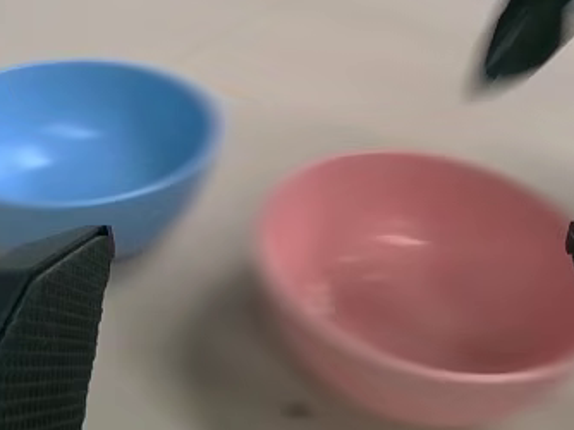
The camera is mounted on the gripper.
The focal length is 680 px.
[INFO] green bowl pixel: not in frame
[INFO] distance from camera to the spot at pixel column 380, row 286: 30 cm
[INFO] range the spot at pixel column 325, row 269 to the spot at pixel column 263, row 236: 5 cm
[INFO] depth to the blue bowl at column 66, row 140: 36 cm
